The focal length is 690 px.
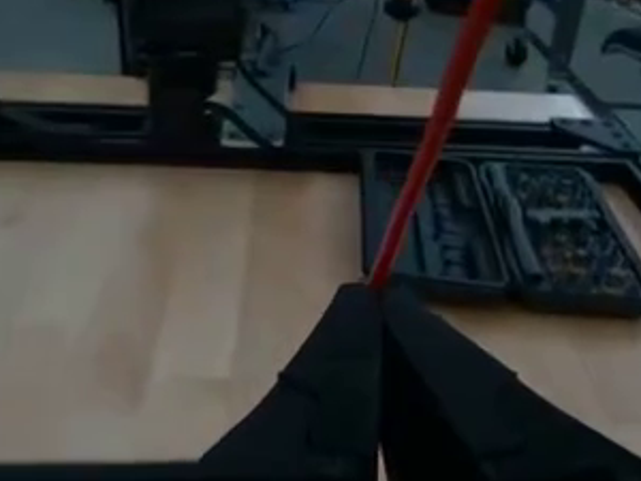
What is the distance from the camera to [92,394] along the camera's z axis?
36.0 centimetres

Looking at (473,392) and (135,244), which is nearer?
(473,392)

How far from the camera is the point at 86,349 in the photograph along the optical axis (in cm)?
38.5

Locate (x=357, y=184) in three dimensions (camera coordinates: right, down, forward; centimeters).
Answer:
(2.9, -4.4, 54.6)

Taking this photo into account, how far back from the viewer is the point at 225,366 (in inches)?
15.04

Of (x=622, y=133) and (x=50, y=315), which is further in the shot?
(x=622, y=133)

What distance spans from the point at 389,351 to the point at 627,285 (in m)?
0.39

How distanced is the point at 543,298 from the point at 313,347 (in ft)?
1.22

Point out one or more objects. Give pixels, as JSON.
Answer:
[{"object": "cord", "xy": [385, 264]}]

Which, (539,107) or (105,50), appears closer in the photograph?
(539,107)

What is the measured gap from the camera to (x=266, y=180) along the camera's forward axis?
0.55 m

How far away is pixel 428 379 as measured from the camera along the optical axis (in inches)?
2.95

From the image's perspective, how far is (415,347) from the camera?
0.269 ft

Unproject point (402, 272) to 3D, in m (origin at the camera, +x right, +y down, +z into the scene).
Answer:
(0.050, 0.019, 0.429)

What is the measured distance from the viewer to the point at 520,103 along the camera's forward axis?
67.8 centimetres

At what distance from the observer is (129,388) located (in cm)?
36.5

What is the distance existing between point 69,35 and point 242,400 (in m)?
2.92
